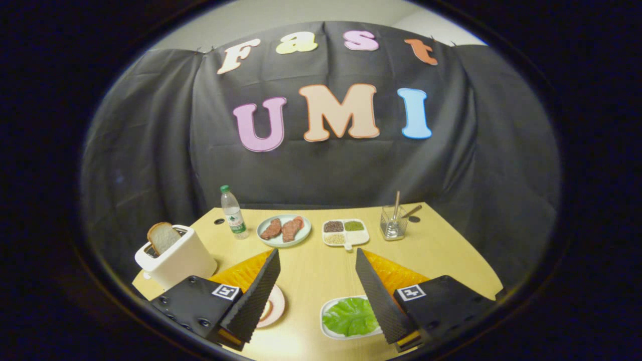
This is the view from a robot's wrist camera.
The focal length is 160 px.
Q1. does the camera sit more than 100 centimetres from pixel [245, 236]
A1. no

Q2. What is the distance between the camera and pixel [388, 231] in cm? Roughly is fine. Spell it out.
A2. fifty-two centimetres

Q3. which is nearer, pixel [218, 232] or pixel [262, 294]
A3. pixel [262, 294]

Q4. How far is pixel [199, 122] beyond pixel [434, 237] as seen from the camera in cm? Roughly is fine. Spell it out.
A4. twenty-six centimetres

